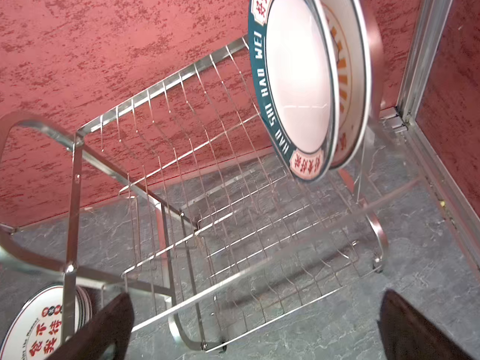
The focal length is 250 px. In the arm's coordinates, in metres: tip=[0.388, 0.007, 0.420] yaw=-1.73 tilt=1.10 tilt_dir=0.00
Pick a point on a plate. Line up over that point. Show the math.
Plate: pixel (292, 56)
Where the gripper would land: (327, 345)
Gap right in the picture ≈ 0.025 m, after correcting for the viewing angle (in raw pixels, the point is left of the landing spot)
Gap up in the picture ≈ 0.212 m
Picture right, in the arm's axes = (cos(yaw), sin(yaw)) = (cos(-1.73), sin(-1.73)) = (-0.159, -0.987)
Picture up, in the arm's axes = (-sin(yaw), cos(yaw)) = (0.987, -0.159)
Move = gap right × picture right + gap up × picture up = 0.025 × (-0.159, -0.987) + 0.212 × (0.987, -0.159) = (0.205, -0.058) m
New position = tip + move = (0.388, 0.007) + (0.205, -0.058) = (0.593, -0.051) m
Length of the move = √(0.205² + (-0.058)²) = 0.213 m
Lined up already (within 0.02 m)? 0.213 ≥ 0.02, so no
